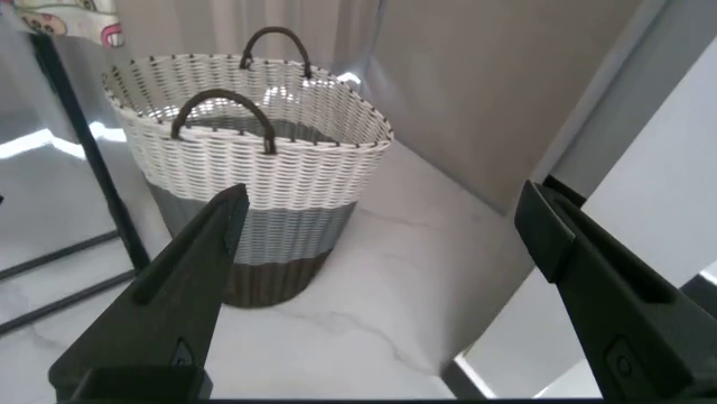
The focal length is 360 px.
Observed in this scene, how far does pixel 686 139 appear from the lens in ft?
1.11

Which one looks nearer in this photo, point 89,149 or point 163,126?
point 163,126

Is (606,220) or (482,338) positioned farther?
(482,338)

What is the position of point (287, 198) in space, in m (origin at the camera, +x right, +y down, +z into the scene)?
(-0.120, -0.006, 0.640)

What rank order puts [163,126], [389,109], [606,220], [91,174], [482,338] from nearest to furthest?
[606,220] → [163,126] → [482,338] → [91,174] → [389,109]

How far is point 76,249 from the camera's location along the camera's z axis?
2.964ft

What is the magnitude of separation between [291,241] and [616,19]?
0.92m

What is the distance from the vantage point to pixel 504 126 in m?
1.14

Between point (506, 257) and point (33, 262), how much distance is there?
4.121ft

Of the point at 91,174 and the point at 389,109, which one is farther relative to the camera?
the point at 389,109

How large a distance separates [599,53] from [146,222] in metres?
1.27

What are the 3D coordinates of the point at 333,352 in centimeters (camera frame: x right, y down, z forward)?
(-5.0, 33.9, 81.3)

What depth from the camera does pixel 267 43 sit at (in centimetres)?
142.9

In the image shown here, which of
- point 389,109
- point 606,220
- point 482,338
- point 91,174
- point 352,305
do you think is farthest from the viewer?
point 389,109

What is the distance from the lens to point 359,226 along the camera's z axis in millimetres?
1102

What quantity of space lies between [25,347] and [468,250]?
42.94 inches

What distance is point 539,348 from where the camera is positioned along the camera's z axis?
56.9 centimetres

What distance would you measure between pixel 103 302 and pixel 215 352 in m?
0.30

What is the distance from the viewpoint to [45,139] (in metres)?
1.18

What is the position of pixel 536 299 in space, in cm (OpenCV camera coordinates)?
(27.0, 14.6, 54.1)

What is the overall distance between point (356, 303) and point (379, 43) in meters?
1.03

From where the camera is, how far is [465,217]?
1202 millimetres

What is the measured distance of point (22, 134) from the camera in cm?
117.5
